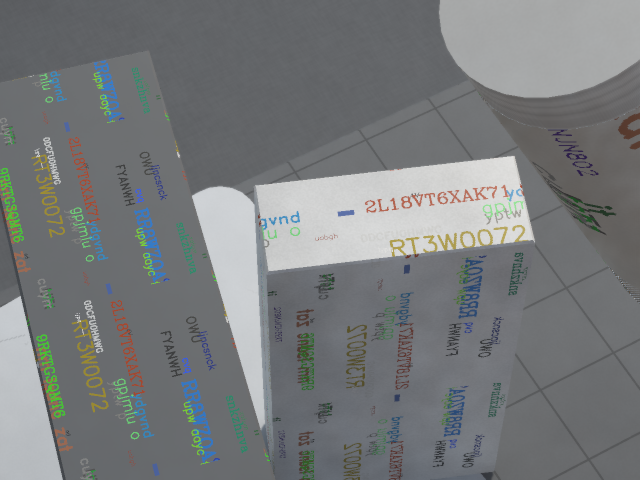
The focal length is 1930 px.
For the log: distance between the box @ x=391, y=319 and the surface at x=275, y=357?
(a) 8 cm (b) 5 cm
b
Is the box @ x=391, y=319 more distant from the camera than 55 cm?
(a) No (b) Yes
b
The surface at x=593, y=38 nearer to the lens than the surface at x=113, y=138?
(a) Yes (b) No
a
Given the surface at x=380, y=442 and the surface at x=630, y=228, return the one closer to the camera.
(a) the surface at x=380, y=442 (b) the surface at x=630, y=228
b
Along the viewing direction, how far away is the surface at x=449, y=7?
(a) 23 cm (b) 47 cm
b
